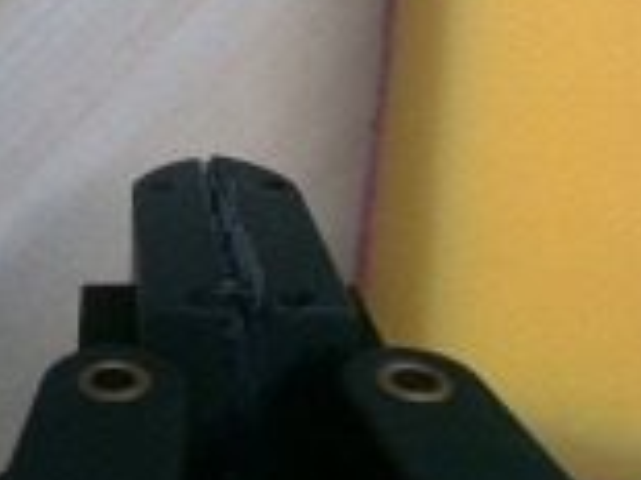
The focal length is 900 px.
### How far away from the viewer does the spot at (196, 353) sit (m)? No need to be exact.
That's 0.08 m.

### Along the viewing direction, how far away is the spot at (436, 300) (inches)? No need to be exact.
That's 5 in.

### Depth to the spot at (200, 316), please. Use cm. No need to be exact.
8 cm or so.

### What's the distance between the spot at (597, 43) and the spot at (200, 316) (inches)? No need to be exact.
approx 3 in

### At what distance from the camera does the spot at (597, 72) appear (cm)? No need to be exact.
Roughly 14 cm.

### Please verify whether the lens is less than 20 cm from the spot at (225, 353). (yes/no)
yes

